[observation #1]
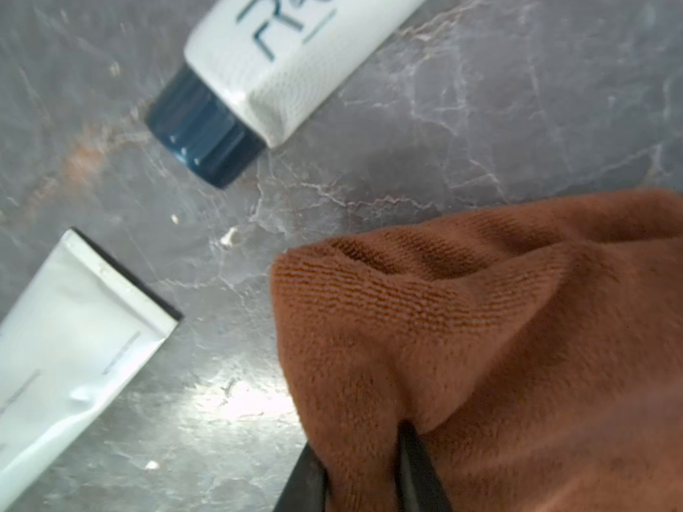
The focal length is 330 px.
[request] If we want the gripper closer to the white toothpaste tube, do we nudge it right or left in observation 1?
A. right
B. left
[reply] B
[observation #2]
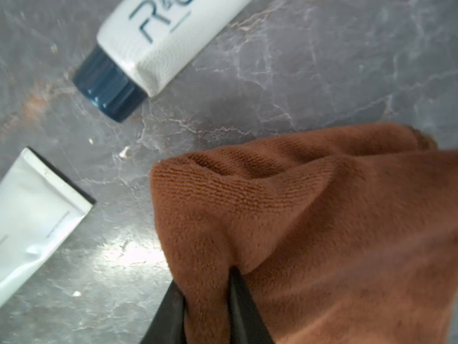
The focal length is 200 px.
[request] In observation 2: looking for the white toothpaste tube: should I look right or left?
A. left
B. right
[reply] A
